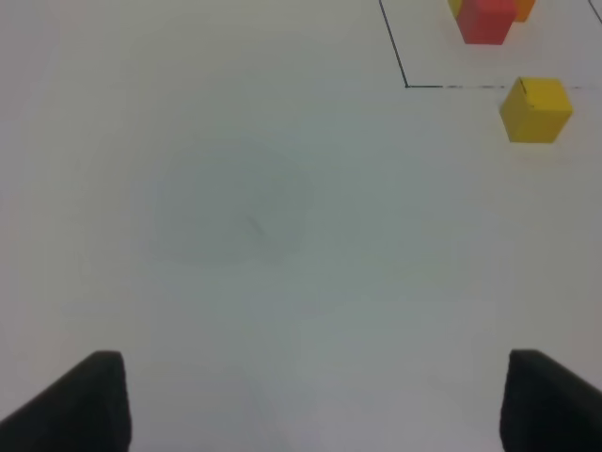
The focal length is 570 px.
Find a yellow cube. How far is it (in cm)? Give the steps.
Pixel: (536, 110)
Endpoints: (501, 109), (572, 112)
Span in the image = sqrt((572 - 501)**2 + (112 - 109)**2) = 71 px
True span ~ 5.9 cm
Distance = focal length * true span / span in the image = 570 * 5.9 / 71 = 47.4 cm
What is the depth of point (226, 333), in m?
0.369
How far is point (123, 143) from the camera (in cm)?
44.9
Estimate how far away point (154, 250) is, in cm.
39.8
